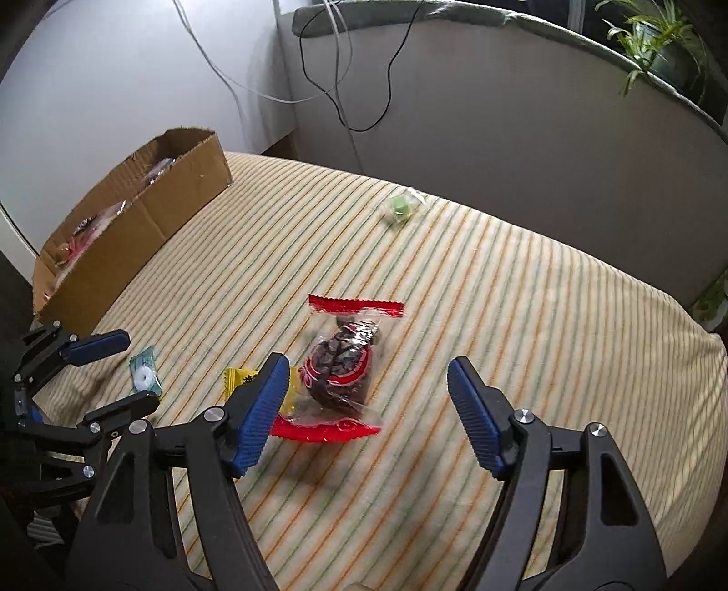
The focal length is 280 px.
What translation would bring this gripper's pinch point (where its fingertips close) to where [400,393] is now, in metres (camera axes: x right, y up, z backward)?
(0.017, -0.020, -0.012)

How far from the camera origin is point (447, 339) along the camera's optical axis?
6.16 inches

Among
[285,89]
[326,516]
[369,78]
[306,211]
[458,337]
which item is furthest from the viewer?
[285,89]

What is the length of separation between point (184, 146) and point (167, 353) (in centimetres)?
28.2

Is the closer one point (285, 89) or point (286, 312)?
point (286, 312)

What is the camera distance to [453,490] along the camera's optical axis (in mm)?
108

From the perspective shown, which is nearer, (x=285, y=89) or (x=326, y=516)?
(x=326, y=516)

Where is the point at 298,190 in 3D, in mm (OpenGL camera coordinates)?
(-62, 89, -245)

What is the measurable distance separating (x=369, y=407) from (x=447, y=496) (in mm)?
65

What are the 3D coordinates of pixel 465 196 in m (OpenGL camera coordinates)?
(0.217, 0.197, -0.559)

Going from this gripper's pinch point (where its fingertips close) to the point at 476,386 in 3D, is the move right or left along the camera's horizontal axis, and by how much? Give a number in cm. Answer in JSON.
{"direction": "right", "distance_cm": 3.7}

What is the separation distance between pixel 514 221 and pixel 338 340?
21.81 inches

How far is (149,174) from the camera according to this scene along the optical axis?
0.228 m

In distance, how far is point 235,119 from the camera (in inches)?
17.99

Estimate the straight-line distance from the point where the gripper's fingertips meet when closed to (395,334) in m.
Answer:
0.037

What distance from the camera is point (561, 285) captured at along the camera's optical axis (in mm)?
168

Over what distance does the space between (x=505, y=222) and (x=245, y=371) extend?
0.721 ft

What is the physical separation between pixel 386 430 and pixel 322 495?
1.94 inches

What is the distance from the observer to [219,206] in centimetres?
24.7

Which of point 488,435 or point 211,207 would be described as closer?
point 488,435

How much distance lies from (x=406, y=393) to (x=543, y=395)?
0.269ft

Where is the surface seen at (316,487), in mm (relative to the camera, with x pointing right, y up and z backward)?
(-25, -102, -115)

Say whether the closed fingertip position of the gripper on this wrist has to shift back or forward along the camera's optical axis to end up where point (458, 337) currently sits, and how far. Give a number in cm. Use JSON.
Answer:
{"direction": "forward", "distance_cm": 2.7}

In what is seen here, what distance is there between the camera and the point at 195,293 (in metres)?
0.188

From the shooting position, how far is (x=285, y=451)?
126 millimetres

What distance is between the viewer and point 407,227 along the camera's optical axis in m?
0.209

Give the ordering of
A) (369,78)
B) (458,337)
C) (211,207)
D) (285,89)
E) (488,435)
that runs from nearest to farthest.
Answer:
(488,435)
(458,337)
(211,207)
(369,78)
(285,89)
